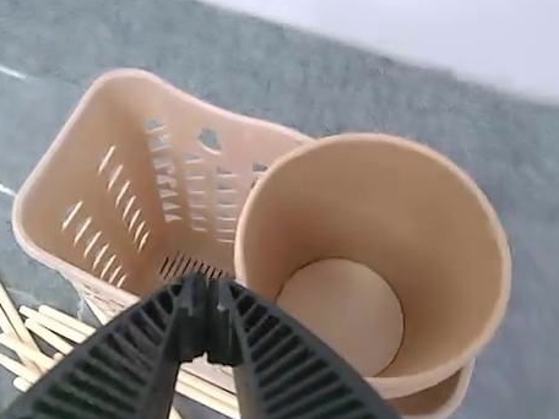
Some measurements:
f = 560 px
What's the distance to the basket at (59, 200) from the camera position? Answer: 8 inches
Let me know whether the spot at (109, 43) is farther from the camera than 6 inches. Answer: yes
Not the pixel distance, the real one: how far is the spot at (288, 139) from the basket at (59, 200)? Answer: 3 inches
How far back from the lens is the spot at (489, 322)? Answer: 6 inches
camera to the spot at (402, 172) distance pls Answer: 7 inches
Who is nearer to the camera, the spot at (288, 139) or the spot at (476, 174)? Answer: the spot at (288, 139)
